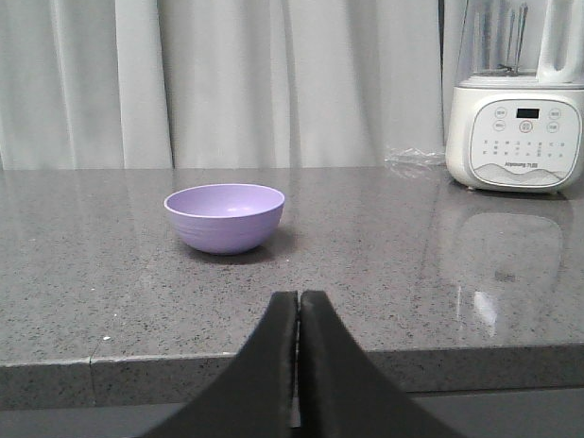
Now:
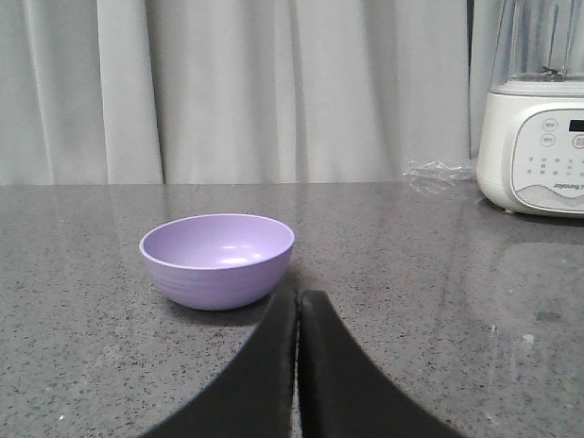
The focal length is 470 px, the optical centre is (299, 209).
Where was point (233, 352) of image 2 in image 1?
[238, 279]
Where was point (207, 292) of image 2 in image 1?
[217, 235]
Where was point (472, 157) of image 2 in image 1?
[444, 144]
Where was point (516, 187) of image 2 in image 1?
[474, 166]
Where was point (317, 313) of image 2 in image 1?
on the gripper
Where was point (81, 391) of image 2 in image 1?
[127, 301]
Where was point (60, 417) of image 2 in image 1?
[114, 315]
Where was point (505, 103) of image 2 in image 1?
[465, 95]
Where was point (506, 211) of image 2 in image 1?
[469, 188]
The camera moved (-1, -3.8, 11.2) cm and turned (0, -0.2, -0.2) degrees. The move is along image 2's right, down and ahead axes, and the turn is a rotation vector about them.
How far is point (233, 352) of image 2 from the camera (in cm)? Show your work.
Same point in image 1: (238, 279)
Lens distortion: small
With the camera's turn undone = (238, 279) rotated by (0, 0.2, 0.2) degrees = (239, 279)
Shift in y = 279 − 352 = -73 px
Pixels from centre = 279 − 209 = 70 px
Depth = (focal length × move down − pixels from centre × move ahead) / shift = (470 × (-3.8) − 70 × 11.2) / (-73) = (-1786 − 784) / (-73) = -2570 / (-73) = 35.2 cm
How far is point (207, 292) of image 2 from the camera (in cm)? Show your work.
Same point in image 1: (217, 235)
Lens distortion: small
With the camera's turn undone = (217, 235) rotated by (0, 0.2, 0.2) degrees = (219, 235)
Shift in y = 235 − 292 = -57 px
Pixels from centre = 235 − 209 = 26 px
Depth = (focal length × move down − pixels from centre × move ahead) / shift = (470 × (-3.8) − 26 × 11.2) / (-57) = (-1786 − 291.2) / (-57) = -2077.2 / (-57) = 36.4 cm
